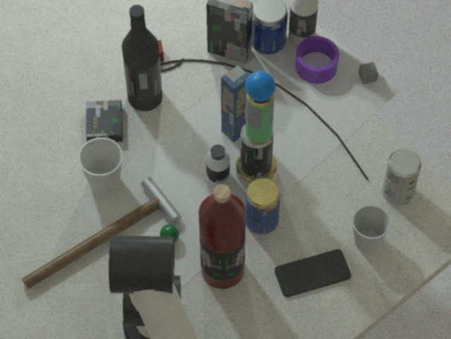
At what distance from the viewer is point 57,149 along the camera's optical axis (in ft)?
8.996

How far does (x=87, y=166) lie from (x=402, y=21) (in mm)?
1461

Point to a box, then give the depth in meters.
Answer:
[233,102], 2.617 meters

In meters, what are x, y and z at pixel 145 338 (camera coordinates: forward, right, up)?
(2.483, -0.153, -0.323)

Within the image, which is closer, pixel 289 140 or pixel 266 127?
pixel 266 127

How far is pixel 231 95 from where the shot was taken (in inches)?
102.53

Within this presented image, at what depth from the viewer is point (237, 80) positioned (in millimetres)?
2587

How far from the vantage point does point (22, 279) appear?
2564 millimetres

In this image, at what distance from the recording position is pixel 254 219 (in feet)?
8.486

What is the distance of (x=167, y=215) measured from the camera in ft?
8.647

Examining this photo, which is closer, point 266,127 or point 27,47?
point 266,127

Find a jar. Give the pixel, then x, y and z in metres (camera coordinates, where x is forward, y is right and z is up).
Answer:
[262, 206], at (2.536, 0.072, -0.072)

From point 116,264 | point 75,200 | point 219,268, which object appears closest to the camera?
point 116,264

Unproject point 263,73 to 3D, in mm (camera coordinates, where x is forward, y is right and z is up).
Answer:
(2421, 72, 179)

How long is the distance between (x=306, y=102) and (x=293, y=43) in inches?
6.07

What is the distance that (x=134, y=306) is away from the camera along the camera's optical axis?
7.788ft

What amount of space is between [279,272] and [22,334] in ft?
1.702

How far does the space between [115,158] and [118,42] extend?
340 millimetres

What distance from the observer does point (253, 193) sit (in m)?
2.547
